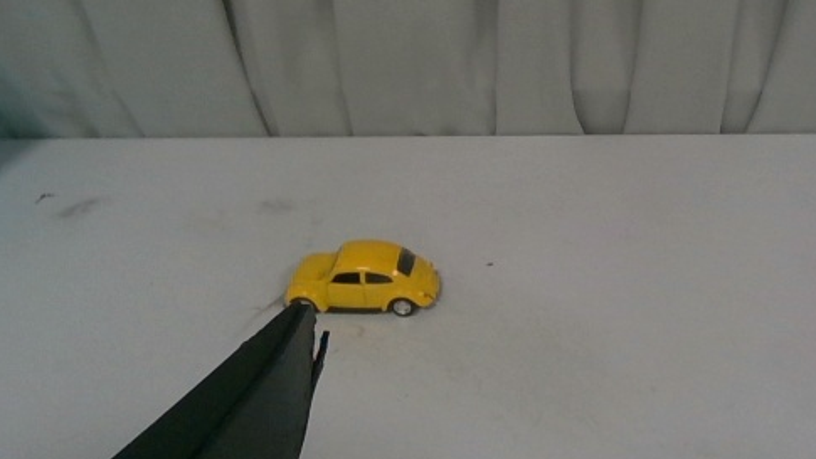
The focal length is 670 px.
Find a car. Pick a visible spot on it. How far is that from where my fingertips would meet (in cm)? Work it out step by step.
Where the fingertips would meet: pixel (558, 306), depth: about 10.0 cm
Car: pixel (372, 274), depth: about 43.4 cm
Ahead = object depth - fingertip depth = 43.4 - 10.0 = 33.4 cm
Right of the fingertips: about -9.4 cm
Down from the fingertips: about 5.5 cm
Distance = sqrt(ahead^2 + right^2 + down^2) = sqrt(33.4^2 + (-9.4)^2 + 5.5^2) = 35.1 cm
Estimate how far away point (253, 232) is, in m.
0.560
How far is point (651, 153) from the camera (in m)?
0.683
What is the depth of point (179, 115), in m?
0.634
